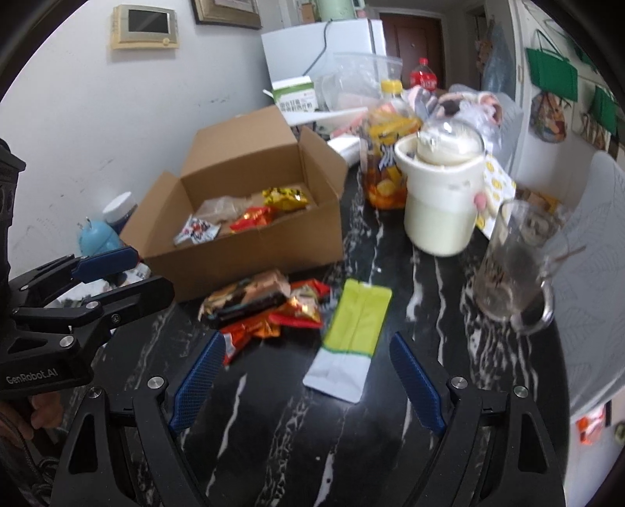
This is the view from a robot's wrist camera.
Guess how far the cream jar at pixel (x=441, y=199) is from the lens. (Unit: centimetres) Roughly is fine.
Answer:
21 centimeters
Which is closer to where the photo was taken from, the point at (x=426, y=323) or the point at (x=348, y=409)?
Answer:
The point at (x=348, y=409)
Checking: how far is the cream jar at pixel (x=441, y=199) from the open cardboard box at pixel (x=242, y=250)? (Unit: centimetres) Roughly is fine.
Answer:
22 centimeters
